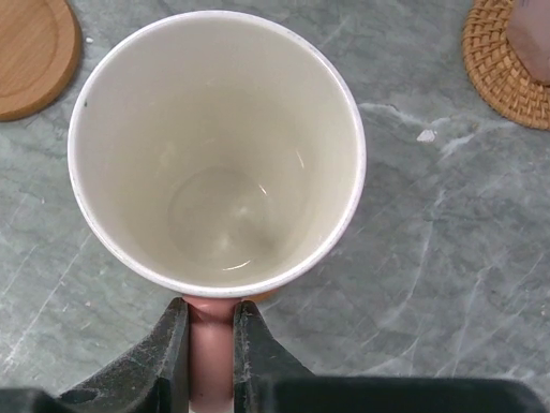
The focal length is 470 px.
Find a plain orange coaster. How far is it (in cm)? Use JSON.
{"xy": [1, 45], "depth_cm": 26.2}
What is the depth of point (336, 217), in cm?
13.0
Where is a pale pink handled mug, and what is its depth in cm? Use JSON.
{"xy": [216, 152], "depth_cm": 19.3}
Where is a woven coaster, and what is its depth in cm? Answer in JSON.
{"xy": [529, 101], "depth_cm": 25.8}
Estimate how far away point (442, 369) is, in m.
0.248
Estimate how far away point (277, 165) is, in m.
0.185
